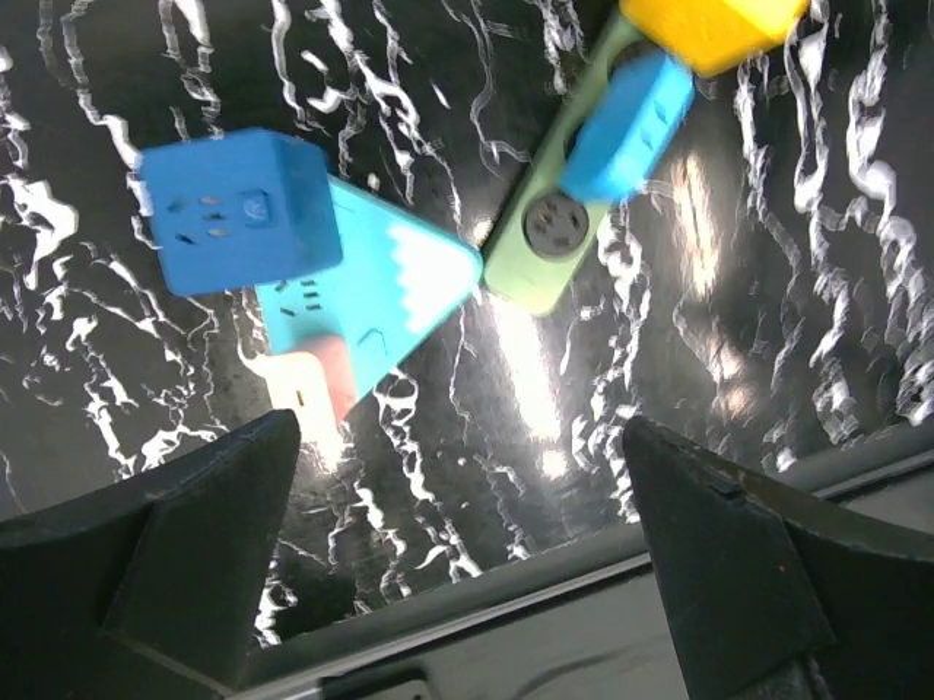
[request] If you tore the picture into two strips with a vertical tear separating the green power strip from the blue cube socket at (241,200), which strip would the blue cube socket be on, the right or left strip?
[reply] left
[request] If the hand sits mid-frame, which side of it, left or right, has more room to spare because of the blue cube socket?
[reply] right
[request] Turn the picture a quarter turn counterclockwise: would the green power strip be below or above the chunky yellow adapter?
[reply] below
[request] If the robot collected items in top-down order as shown in the photo, which of the chunky yellow adapter or the green power strip would be collected later?
[reply] the green power strip
